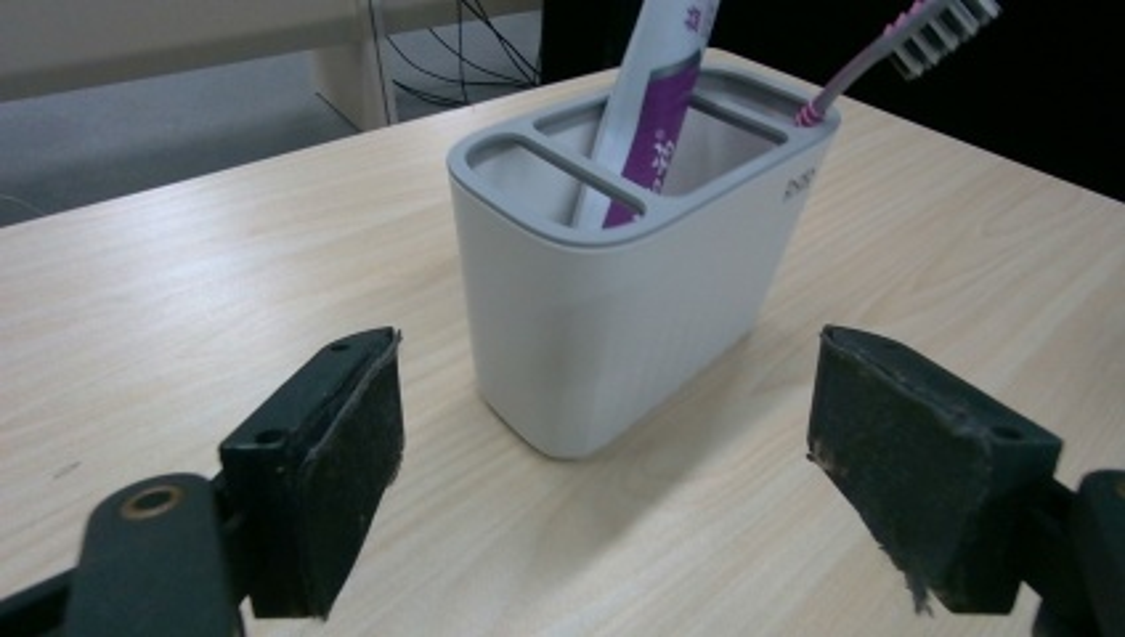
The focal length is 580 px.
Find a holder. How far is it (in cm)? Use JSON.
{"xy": [624, 280], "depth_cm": 16.6}
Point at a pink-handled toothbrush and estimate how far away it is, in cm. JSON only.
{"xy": [914, 35], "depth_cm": 17.9}
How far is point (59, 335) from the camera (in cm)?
26.8
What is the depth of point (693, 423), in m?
0.252
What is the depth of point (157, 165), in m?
1.578
